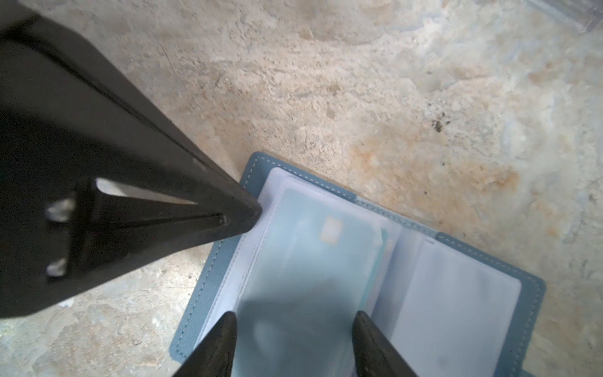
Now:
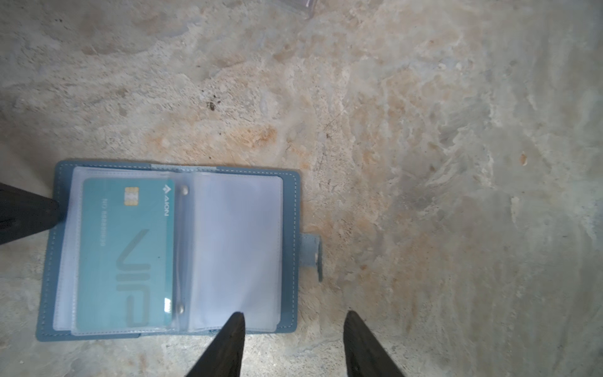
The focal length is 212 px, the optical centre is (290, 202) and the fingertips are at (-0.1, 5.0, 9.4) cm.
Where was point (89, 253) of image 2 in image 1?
[260, 280]
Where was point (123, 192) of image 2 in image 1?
[323, 222]
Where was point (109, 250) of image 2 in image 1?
[285, 285]
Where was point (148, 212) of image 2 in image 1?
[345, 259]
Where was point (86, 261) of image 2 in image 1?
[253, 288]
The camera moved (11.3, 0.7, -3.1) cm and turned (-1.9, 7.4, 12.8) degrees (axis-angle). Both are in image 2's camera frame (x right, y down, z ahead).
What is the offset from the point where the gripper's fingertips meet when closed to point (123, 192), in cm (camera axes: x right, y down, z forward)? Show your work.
Same point in image 1: (323, 222)
Lens distortion: small
Corrected for the turn = (323, 222) rotated by (1.9, -7.4, -12.8) degrees = (298, 210)
Disparity in x = 298 - 123 = 175 px
Pixels from centre = 298 - 290 = 8 px
Depth = (focal length * move right - pixels from centre * move ahead) / disparity = (212 * 11.3 - 8 * (-3.1)) / 175 = (2395.6 - (-24.8)) / 175 = 2420.4 / 175 = 13.8 cm
Right of the camera = (x - centre x) * depth / focal length = (123 - 290) * 13.8 / 212 = -10.9 cm
Down from the camera = (y - centre y) * depth / focal length = (192 - 202) * 13.8 / 212 = -0.7 cm
From the fingertips = (right, down, depth) - fingertips = (-10.9, -0.7, 13.8) - (-0.1, 5.0, 9.4) = (-10.8, -5.7, 4.4) cm
If I closed now, would that point be between the fingertips? no
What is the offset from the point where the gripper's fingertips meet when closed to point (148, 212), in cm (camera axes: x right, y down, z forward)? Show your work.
Same point in image 1: (345, 259)
Lens distortion: small
Corrected for the turn = (345, 259) rotated by (1.9, -7.4, -12.8) degrees = (326, 240)
Disparity in x = 326 - 148 = 178 px
Pixels from centre = 326 - 290 = 36 px
Depth = (focal length * move right - pixels from centre * move ahead) / disparity = (212 * 11.3 - 36 * (-3.1)) / 178 = (2395.6 - (-111.6)) / 178 = 2507.2 / 178 = 14.1 cm
Right of the camera = (x - centre x) * depth / focal length = (148 - 290) * 14.1 / 212 = -9.4 cm
Down from the camera = (y - centre y) * depth / focal length = (212 - 202) * 14.1 / 212 = 0.7 cm
From the fingertips = (right, down, depth) - fingertips = (-9.4, 0.7, 14.1) - (-0.1, 5.0, 9.4) = (-9.3, -4.3, 4.7) cm
If I closed now, would that point be between the fingertips? no
